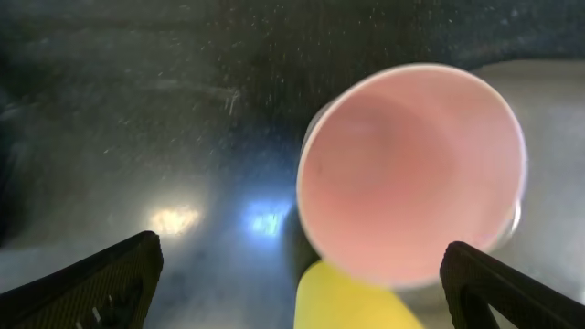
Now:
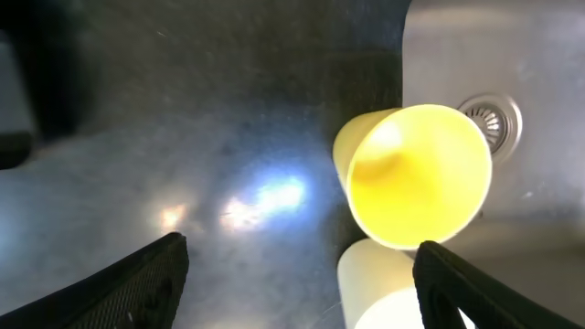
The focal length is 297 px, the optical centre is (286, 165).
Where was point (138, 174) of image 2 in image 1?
hidden
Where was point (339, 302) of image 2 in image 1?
out of view
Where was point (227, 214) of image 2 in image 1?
out of view
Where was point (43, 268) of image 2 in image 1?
out of view
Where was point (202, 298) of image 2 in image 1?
out of view
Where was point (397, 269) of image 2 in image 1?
out of view
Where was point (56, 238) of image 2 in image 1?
out of view
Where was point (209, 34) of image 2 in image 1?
[159, 148]
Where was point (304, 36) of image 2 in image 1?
[272, 155]
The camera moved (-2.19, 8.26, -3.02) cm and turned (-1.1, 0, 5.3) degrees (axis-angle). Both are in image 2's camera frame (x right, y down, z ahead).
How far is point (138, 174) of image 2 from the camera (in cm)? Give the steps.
Same point in image 1: hidden, so can't triangulate
Depth by eye ≈ 21.6 cm
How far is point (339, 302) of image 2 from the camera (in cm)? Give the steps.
Same point in image 1: out of view, so can't triangulate
Depth by eye ≈ 25.9 cm
